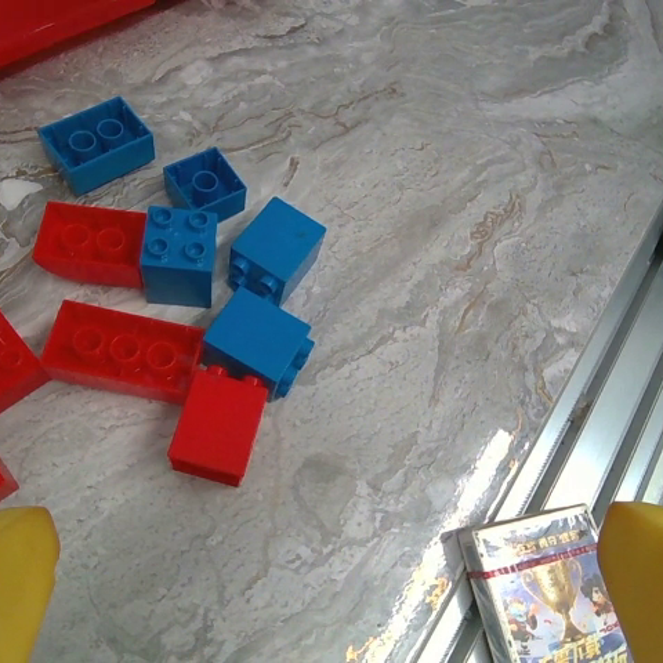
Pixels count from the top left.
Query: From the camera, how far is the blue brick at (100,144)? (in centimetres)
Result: Around 28.3 centimetres.
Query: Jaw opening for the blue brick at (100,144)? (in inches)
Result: The blue brick at (100,144): about 2.0 inches.
